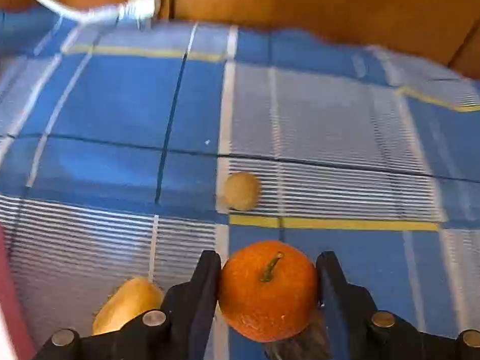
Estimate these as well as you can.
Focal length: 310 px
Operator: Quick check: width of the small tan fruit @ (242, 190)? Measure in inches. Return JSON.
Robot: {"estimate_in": 0.9}
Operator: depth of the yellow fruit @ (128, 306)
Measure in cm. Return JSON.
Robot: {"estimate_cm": 12.3}
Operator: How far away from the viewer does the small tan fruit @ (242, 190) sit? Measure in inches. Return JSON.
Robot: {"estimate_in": 7.2}
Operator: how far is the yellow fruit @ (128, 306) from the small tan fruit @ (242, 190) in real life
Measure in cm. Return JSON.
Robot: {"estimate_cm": 9.2}
